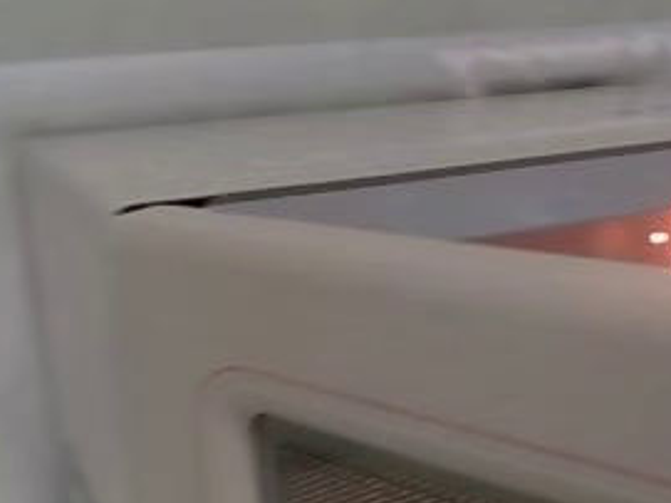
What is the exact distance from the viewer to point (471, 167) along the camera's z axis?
352 millimetres

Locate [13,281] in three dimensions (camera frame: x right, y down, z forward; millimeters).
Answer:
(-184, 18, 575)

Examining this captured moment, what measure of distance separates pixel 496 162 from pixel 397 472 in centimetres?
13.8

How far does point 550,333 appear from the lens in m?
0.215

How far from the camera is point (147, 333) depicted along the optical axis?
0.311 m

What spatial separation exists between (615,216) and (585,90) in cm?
32.8

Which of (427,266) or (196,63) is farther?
(196,63)

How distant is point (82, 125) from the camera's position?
22.69 inches

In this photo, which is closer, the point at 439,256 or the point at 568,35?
the point at 439,256

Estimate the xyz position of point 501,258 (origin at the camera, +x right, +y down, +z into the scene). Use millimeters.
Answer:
(40, 2, 233)

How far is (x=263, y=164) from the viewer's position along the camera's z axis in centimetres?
38.5

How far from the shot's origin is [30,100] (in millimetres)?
563

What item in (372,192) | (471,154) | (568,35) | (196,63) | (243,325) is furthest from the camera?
(568,35)

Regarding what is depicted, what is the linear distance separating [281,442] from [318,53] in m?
0.390

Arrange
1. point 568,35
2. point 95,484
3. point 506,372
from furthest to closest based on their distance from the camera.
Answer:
1. point 568,35
2. point 95,484
3. point 506,372

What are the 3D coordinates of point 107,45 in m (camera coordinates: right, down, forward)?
(-0.153, -0.138, 0.682)

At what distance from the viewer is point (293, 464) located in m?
0.294

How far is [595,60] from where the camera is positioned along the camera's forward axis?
28.24 inches

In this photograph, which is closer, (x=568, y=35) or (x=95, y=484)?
(x=95, y=484)

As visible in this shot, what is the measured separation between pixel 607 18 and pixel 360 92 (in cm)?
35.3

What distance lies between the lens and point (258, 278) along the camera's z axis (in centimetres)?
27.7

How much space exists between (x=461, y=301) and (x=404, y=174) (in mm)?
121

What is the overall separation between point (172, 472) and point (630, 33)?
1.810 ft
